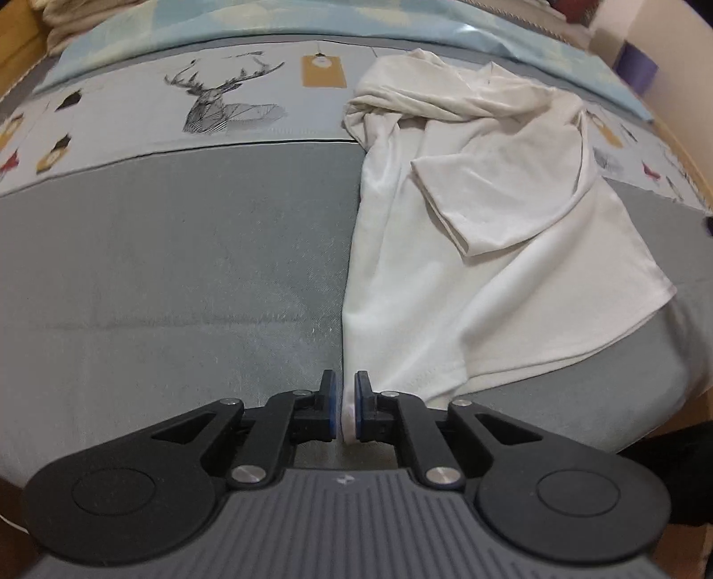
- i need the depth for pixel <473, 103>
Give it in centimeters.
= 31.0
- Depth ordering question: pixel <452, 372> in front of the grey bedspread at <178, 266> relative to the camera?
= Yes.
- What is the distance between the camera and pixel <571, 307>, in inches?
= 9.6
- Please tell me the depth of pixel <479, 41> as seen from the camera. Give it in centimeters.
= 52.6
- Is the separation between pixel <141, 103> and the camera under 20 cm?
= No.
